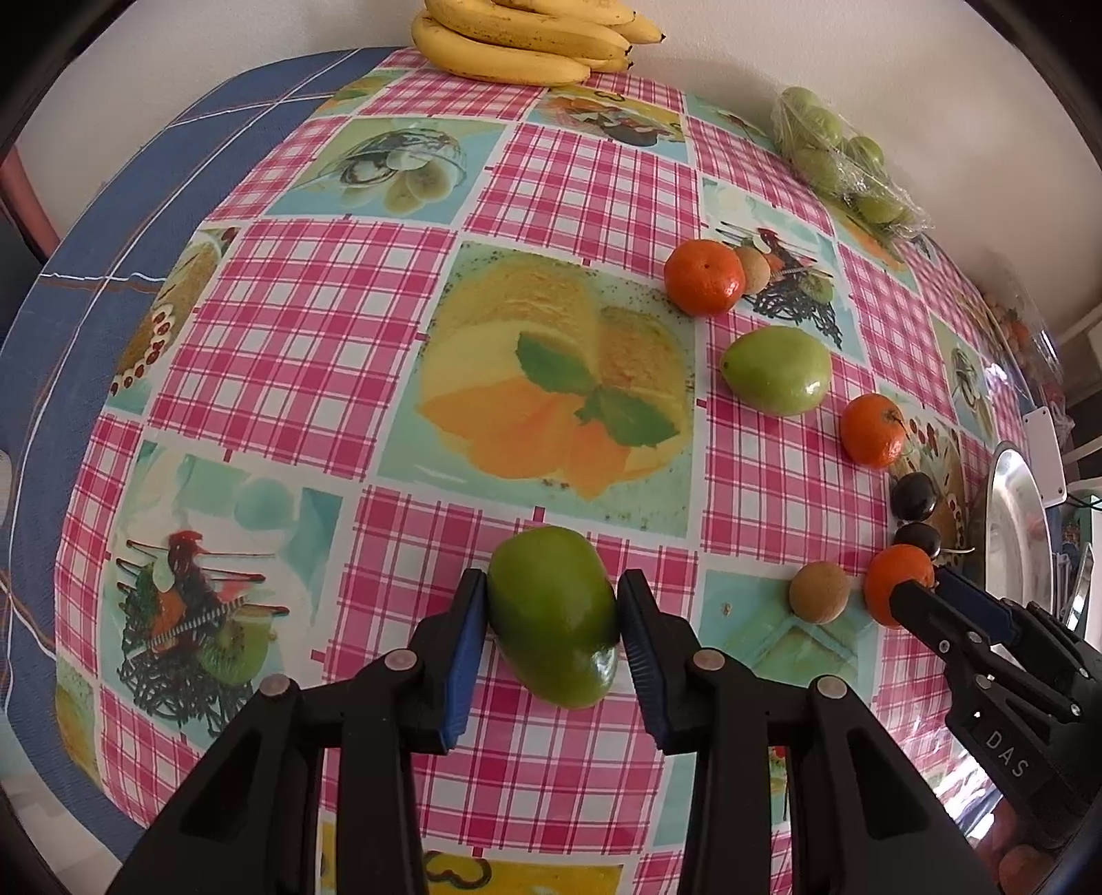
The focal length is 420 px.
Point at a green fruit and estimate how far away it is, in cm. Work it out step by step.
Location: (552, 604)
Edge pixels: (490, 625), (616, 611)
Size in the image = sqrt((616 - 490)^2 + (625 - 611)^2) = 127 px
Physical size: about 3.3 cm
Depth = focal length * physical size / size in the image = 420 * 3.3 / 127 = 10.9 cm
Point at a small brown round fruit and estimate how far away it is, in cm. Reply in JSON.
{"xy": [817, 591], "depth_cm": 13.4}
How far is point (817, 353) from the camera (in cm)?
14.7
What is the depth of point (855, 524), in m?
0.167
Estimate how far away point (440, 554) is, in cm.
13.5
